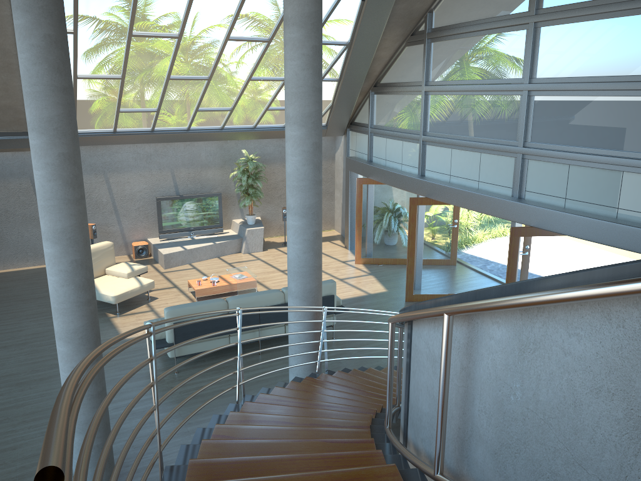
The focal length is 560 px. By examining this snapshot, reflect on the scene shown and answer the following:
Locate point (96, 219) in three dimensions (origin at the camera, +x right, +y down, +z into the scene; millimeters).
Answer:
(-5199, -487, 12897)

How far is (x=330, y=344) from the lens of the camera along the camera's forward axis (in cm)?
861

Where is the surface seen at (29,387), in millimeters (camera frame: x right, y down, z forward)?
(-3858, 1947, 7365)

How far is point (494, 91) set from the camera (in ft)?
27.6

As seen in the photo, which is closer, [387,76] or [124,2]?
[124,2]

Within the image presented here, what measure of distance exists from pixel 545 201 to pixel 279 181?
8203 mm

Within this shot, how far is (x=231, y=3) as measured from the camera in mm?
8289

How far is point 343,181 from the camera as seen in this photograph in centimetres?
1476

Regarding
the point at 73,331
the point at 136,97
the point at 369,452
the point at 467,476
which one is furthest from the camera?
the point at 136,97

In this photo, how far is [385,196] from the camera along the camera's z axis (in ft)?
40.3

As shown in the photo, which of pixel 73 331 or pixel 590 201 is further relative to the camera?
pixel 590 201

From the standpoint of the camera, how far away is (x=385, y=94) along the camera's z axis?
11.6 meters

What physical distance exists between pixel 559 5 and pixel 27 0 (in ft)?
20.5

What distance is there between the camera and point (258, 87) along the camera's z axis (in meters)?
11.0

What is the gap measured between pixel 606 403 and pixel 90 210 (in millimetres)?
12873

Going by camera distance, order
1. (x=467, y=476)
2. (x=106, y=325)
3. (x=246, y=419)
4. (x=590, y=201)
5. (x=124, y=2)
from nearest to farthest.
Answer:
(x=467, y=476) → (x=246, y=419) → (x=590, y=201) → (x=124, y=2) → (x=106, y=325)

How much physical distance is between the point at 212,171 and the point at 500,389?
1256 cm

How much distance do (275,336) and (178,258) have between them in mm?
7937

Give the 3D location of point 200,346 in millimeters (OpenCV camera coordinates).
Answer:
(-1704, 1508, 7889)

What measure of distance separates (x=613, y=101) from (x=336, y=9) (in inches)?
177

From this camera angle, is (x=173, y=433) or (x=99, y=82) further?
(x=99, y=82)

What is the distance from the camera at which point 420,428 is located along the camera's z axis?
2.87 m

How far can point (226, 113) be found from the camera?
38.8 ft
